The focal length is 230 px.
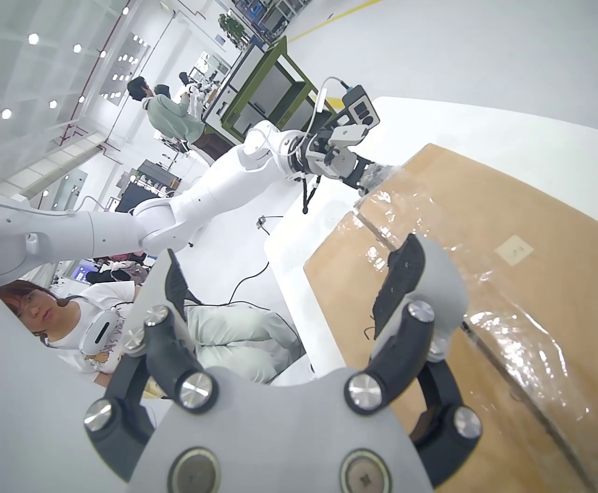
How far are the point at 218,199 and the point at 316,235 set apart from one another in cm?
27.7

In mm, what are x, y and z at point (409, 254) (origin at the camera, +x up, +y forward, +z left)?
(-7, 89, -48)

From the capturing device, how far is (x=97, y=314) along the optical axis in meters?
0.783

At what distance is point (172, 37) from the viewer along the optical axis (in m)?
4.671

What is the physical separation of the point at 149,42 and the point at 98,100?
1.796 metres

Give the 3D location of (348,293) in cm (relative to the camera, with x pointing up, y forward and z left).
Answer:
(-6.9, 27.0, -7.0)

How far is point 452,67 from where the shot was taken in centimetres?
126.7

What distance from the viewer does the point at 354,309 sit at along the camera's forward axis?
255mm

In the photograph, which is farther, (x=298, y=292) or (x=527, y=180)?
(x=298, y=292)

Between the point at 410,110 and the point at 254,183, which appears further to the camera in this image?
the point at 410,110

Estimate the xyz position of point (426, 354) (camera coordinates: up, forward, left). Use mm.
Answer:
(-35, 64, -41)

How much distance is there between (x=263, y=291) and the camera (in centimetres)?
168.9

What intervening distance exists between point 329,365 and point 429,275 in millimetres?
429

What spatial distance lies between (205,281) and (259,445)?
2689 millimetres

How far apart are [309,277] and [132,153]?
22.035 feet

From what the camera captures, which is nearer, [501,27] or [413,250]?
[413,250]

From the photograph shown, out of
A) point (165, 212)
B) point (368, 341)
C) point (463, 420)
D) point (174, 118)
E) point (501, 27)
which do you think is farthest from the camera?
point (174, 118)

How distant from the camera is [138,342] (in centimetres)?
7.2

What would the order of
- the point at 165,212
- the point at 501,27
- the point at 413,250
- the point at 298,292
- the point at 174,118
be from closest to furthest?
the point at 413,250
the point at 165,212
the point at 298,292
the point at 501,27
the point at 174,118

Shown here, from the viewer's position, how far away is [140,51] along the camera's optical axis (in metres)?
4.724

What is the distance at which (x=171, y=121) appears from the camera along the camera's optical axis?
7.423 feet

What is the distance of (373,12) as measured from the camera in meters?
2.302

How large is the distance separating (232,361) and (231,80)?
6.311 ft
